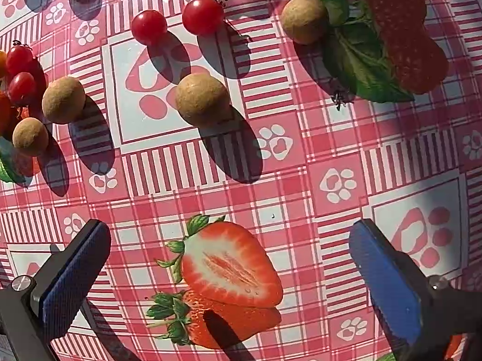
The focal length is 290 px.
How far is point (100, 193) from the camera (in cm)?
15.5
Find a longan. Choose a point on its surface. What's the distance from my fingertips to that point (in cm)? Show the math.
Where the fingertips would meet: pixel (231, 219), depth ~ 12.9 cm
Longan: pixel (201, 99), depth ~ 12.7 cm
Ahead = object depth - fingertip depth = 12.7 - 12.9 = -0.2 cm
Right of the fingertips ~ -1.3 cm
Down from the fingertips ~ -5.5 cm
Straight-line distance = sqrt(ahead**2 + right**2 + down**2) = sqrt((-0.2)**2 + (-1.3)**2 + (-5.5)**2) = 5.7 cm
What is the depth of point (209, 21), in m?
0.137
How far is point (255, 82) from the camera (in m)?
0.147
